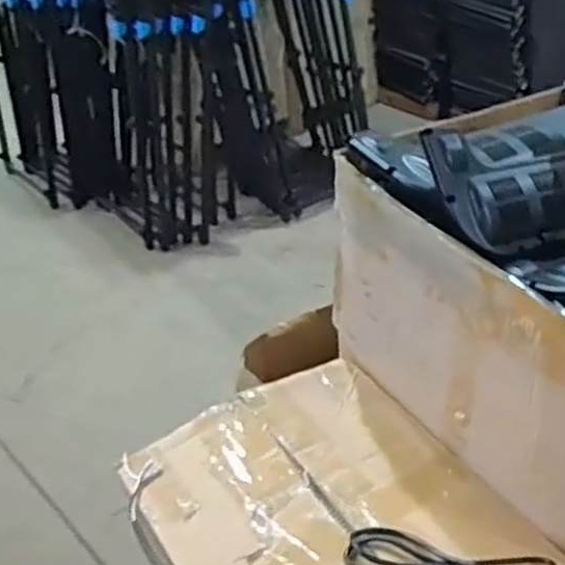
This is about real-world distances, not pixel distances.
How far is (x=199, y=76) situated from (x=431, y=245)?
2.234m

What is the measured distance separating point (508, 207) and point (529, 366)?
0.712ft

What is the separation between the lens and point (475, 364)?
0.813m

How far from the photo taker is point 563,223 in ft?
2.971

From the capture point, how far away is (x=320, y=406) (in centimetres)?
98.2

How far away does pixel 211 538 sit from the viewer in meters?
0.839

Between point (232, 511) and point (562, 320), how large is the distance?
43.7 cm

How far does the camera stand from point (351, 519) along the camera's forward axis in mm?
823

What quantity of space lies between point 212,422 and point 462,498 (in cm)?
32.7

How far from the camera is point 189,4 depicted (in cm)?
277.6

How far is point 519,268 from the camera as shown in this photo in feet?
2.705

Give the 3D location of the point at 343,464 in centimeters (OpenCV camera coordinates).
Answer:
(7.5, 22.3, 89.8)

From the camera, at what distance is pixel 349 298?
1.012 m

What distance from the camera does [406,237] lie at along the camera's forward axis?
834mm

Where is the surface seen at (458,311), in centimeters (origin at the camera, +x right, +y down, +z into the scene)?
(19.6, 3.2, 81.3)

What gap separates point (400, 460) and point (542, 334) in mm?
291

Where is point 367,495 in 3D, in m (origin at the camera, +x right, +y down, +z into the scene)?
(0.099, 0.251, 0.857)
